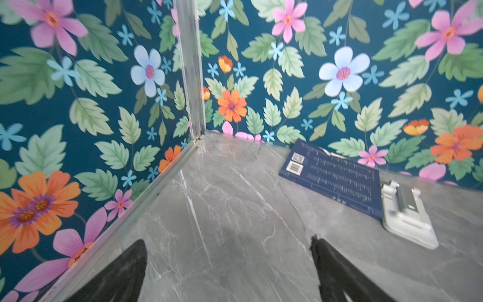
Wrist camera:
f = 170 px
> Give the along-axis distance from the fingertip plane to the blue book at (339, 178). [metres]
Close to 0.229 m.
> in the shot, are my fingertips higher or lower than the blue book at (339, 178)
The fingertips are lower in the shot.
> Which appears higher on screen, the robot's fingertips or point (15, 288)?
The robot's fingertips are higher in the picture.
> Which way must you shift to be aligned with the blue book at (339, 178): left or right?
I'd say right.
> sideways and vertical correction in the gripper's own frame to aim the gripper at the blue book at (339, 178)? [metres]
It's 0.229 m to the right and 0.115 m down in the gripper's frame.
